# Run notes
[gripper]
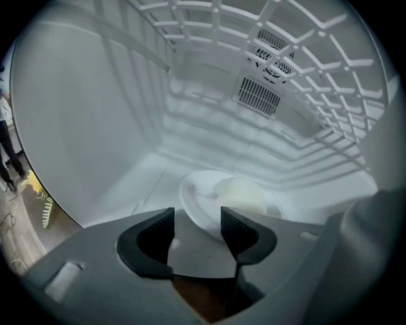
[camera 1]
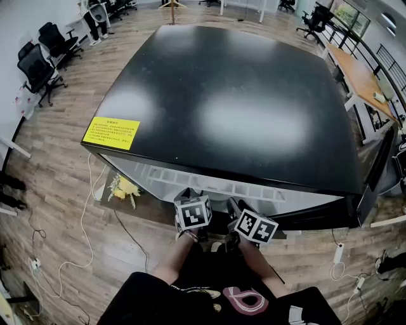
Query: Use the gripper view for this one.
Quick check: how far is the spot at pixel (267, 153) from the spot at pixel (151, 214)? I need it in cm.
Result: 25.6cm
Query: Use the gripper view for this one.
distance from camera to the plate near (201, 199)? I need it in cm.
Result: 12.8cm
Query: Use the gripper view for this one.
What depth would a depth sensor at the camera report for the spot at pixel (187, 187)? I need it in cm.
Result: 12.9cm
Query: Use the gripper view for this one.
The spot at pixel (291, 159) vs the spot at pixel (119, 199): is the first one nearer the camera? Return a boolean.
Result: false
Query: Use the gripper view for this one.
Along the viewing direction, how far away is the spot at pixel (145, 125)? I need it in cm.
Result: 13.3cm
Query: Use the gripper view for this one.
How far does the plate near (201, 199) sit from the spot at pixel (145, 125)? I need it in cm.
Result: 14.0cm
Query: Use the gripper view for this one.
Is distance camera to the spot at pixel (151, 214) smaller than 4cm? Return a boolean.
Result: false
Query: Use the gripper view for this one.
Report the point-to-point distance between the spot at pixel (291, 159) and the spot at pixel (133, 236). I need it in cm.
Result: 33.2cm
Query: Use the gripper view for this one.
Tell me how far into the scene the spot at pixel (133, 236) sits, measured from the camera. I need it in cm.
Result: 4.0cm
